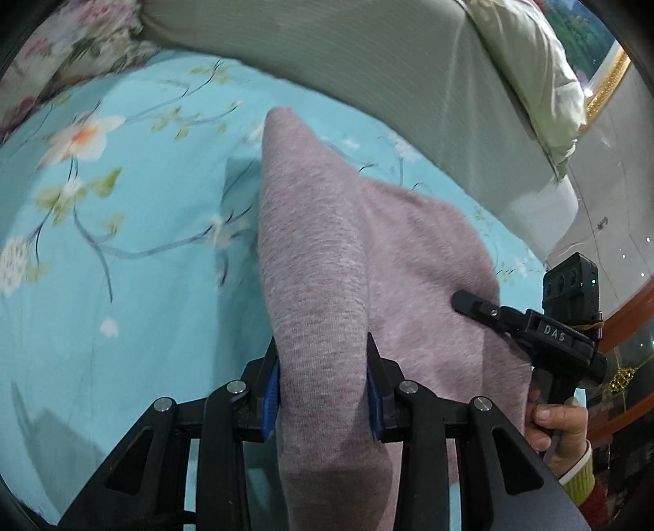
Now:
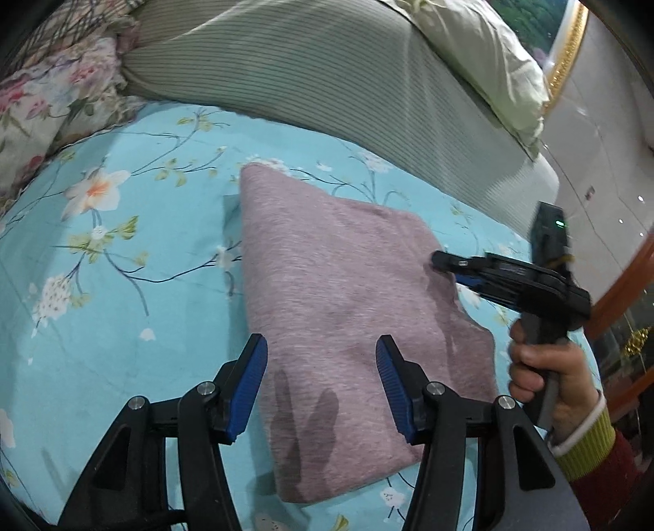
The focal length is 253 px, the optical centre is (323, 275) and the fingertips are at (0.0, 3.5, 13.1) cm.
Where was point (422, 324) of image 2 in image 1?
[458, 345]
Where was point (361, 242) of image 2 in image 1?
[390, 235]
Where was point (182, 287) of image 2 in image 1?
[160, 268]
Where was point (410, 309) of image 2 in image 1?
[445, 324]
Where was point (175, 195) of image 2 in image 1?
[172, 150]
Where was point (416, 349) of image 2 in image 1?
[450, 376]
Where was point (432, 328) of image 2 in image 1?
[468, 349]
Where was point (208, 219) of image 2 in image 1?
[206, 183]
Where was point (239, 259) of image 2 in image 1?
[239, 234]
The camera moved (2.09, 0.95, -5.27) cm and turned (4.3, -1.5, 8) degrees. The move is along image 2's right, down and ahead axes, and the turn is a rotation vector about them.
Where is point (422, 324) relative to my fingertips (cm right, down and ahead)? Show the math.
In image 1: (458, 345)
Lens distortion: too large to triangulate
Depth by eye ≈ 21.7 cm
Right of the camera ≈ 9.2 cm
Down from the camera ≈ 4.6 cm
From the fingertips = (right, down, depth) - fingertips = (9.2, 4.6, 21.7) - (0.0, 3.5, 13.1) = (9.2, 1.1, 8.6) cm
Between the fingers? no
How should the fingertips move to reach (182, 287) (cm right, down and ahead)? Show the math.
In image 1: (160, 268)
Lens distortion: large, but it has little effect on this depth
Without the rotation = (160, 268) rotated by (-4.3, 1.5, -8) degrees = (170, 309)
Disparity in y = 309 - 287 = 22 px
Pixels from centre = 309 - 275 = 34 px
Depth = (focal length · move down - pixels from centre · move ahead) / disparity = (253 · 0.95 - 34 · (-5.27)) / 22 = (240.35 - (-179.18)) / 22 = 419.53 / 22 = 19.1 cm
Right of the camera ≈ -12.0 cm
Down from the camera ≈ 1.1 cm
From the fingertips = (right, down, depth) - fingertips = (-12.0, 1.1, 19.1) - (0.0, 3.5, 13.1) = (-12.0, -2.4, 6.0) cm
Between the fingers? no
